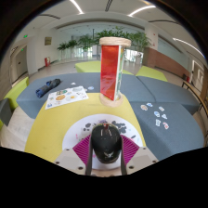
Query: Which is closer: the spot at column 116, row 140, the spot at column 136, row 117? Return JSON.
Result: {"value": "spot at column 116, row 140"}
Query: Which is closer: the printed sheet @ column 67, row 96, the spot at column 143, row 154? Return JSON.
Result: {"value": "spot at column 143, row 154"}
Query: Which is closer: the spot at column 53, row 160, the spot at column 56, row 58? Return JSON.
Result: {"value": "spot at column 53, row 160"}
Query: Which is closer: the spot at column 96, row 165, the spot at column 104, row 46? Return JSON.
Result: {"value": "spot at column 96, row 165"}
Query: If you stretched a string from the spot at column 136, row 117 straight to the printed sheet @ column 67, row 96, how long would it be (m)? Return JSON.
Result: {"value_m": 0.349}
